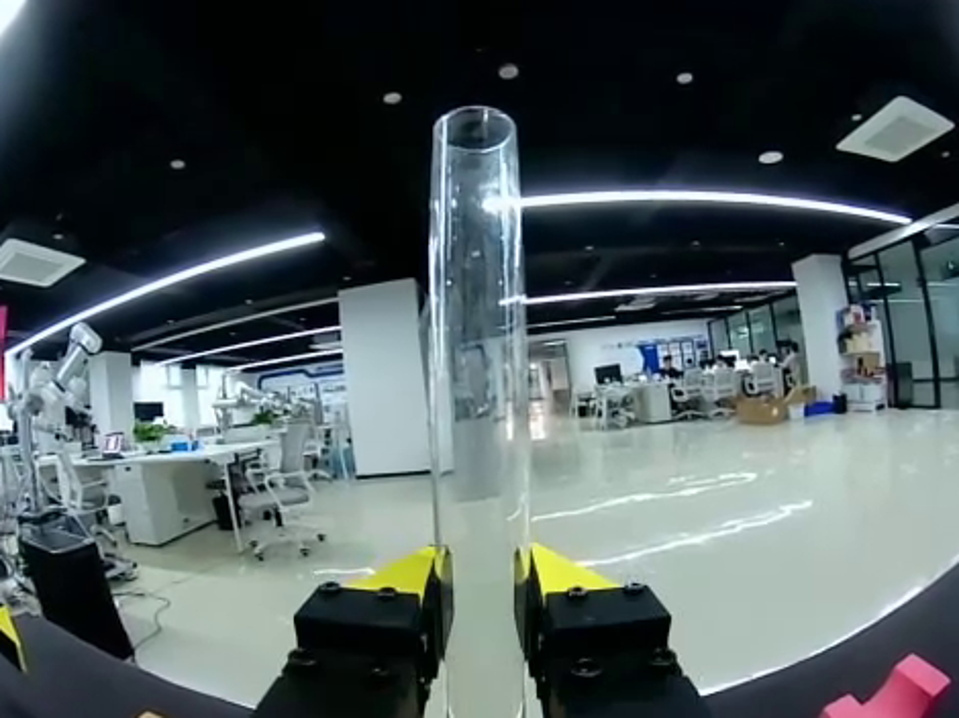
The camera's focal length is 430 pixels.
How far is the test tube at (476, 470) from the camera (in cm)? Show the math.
Real size ≈ 2.2 cm
Edge pixels: (433, 471), (529, 469)
Size in the image = √((529 - 433)² + (471 - 469)²) = 96 px
Distance from the camera = focal length · real size / size in the image = 430 · 2.2 / 96 = 9.9 cm
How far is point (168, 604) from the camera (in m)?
1.65
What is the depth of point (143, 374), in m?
5.01
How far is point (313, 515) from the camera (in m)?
3.53
